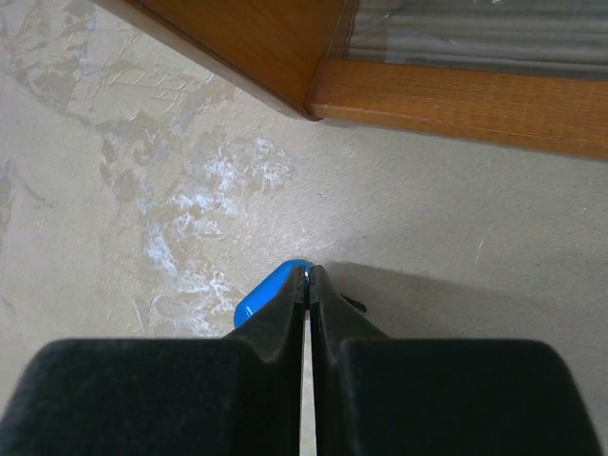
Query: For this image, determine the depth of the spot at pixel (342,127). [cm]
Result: About 15.6 cm
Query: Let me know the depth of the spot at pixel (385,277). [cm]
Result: About 14.8 cm
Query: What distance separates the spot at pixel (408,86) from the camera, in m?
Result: About 0.121 m
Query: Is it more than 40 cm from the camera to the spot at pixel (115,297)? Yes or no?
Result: No
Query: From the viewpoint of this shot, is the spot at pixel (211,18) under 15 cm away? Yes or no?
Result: Yes
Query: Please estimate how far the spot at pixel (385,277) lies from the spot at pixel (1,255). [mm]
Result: About 268 mm
